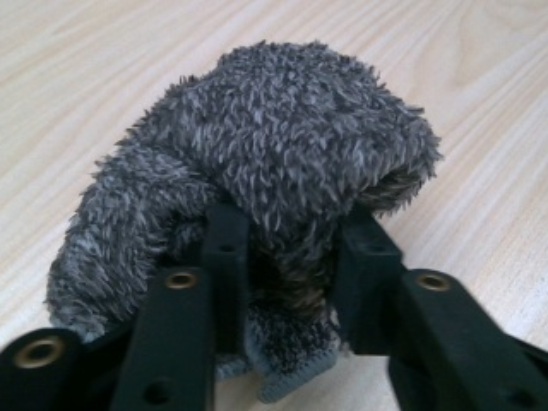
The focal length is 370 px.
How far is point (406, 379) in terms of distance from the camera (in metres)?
0.072

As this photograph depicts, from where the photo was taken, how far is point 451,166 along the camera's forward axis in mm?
168

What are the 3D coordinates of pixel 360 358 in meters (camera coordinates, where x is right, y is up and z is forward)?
(0.030, -0.053, 0.130)

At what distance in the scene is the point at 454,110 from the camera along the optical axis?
0.183 m

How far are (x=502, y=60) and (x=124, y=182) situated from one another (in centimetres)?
20.2

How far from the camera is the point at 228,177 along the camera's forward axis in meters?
0.091

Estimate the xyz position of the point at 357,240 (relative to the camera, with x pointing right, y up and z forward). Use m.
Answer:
(0.018, -0.007, 0.080)

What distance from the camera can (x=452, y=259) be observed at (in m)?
0.148

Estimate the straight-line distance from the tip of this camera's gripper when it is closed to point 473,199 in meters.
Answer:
0.093

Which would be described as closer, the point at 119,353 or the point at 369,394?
the point at 119,353

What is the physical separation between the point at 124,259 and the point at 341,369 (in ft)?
0.274

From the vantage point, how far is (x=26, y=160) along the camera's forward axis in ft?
0.551

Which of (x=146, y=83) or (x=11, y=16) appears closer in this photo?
(x=146, y=83)

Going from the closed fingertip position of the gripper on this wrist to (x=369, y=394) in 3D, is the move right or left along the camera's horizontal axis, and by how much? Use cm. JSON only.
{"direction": "right", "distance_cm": 2.8}

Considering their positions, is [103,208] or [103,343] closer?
[103,343]

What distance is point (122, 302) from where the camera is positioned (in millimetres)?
90

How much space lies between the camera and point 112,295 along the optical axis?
9.0 cm

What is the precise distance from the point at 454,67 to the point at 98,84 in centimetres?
18.6

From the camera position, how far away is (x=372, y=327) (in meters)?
0.079

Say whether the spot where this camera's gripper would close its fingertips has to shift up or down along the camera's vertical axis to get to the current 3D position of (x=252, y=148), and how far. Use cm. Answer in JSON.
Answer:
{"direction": "up", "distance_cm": 2.2}

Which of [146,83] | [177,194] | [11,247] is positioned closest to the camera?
[177,194]

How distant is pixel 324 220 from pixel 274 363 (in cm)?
3.9

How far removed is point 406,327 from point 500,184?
12.3 cm

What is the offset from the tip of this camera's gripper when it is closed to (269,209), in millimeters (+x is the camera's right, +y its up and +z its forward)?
(-5, 7, -26)

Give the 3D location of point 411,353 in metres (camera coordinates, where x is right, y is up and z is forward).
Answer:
(0.025, -0.027, 0.069)

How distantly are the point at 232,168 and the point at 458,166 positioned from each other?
0.393ft

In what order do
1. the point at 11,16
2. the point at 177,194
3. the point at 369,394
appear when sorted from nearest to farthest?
the point at 177,194, the point at 369,394, the point at 11,16
